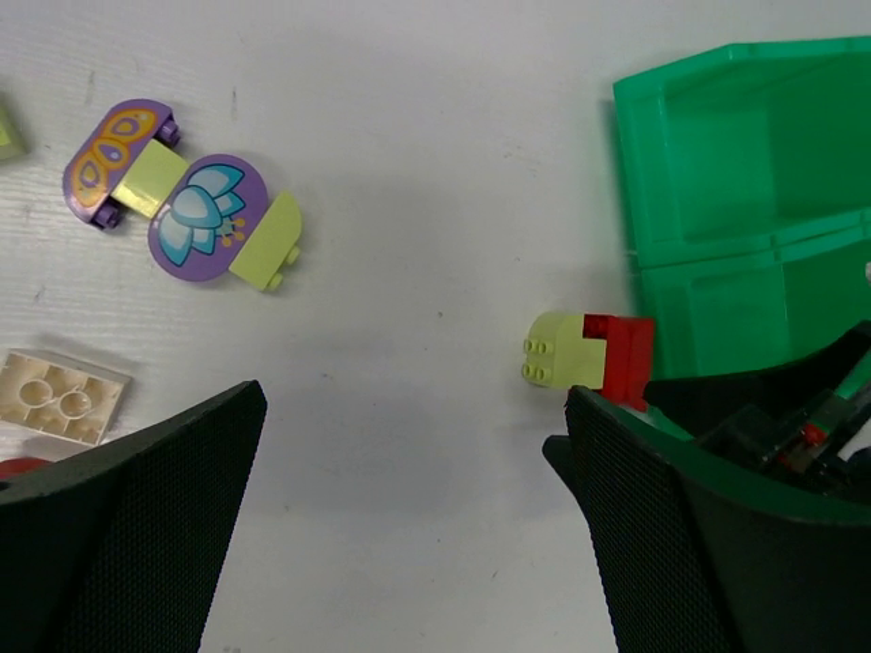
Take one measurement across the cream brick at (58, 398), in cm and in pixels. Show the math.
Real size ≈ 3.5 cm
Edges: (48, 434), (70, 358)
Size in pixels = √((70 − 48)² + (434 − 358)²) = 79 px
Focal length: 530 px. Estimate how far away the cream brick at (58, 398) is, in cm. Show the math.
Distance from the camera = focal length × real size / size in pixels = 530 × 3.5 / 79 = 23.5 cm
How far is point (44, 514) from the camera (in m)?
0.068
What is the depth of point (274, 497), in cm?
29.6
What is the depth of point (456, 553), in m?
0.341
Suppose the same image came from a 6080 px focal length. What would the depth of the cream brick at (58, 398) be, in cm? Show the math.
Distance from the camera = focal length × real size / size in pixels = 6080 × 3.5 / 79 = 269.4 cm
